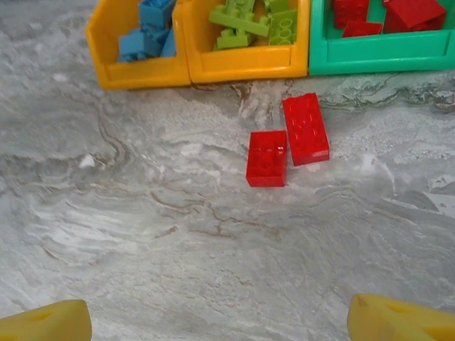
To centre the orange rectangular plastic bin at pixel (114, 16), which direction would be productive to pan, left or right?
left

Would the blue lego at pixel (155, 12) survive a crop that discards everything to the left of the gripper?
no

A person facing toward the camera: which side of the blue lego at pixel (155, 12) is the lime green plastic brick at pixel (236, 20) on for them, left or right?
left

